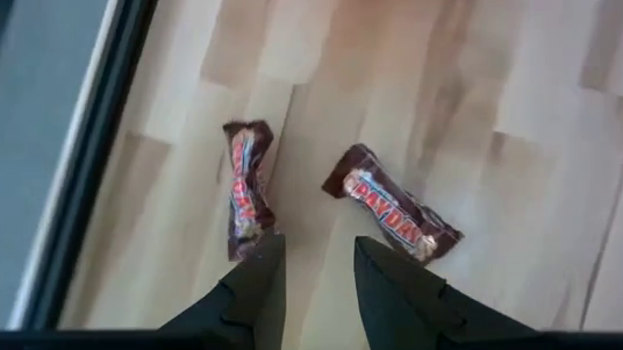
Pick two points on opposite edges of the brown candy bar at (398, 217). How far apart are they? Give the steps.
Actual size: about 9.2 cm
Opposite edges: (338, 162), (441, 256)
Size in the image = sqrt((441 - 338)^2 + (256 - 162)^2) = 139 px
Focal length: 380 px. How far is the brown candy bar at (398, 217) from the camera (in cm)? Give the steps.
Distance = focal length * actual size / size in the image = 380 * 9.2 / 139 = 25.2 cm
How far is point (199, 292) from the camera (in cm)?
28.1
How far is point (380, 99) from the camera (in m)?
0.27
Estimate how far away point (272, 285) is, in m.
0.07
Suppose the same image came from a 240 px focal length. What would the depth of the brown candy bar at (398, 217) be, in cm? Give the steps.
Distance = focal length * actual size / size in the image = 240 * 9.2 / 139 = 15.9 cm
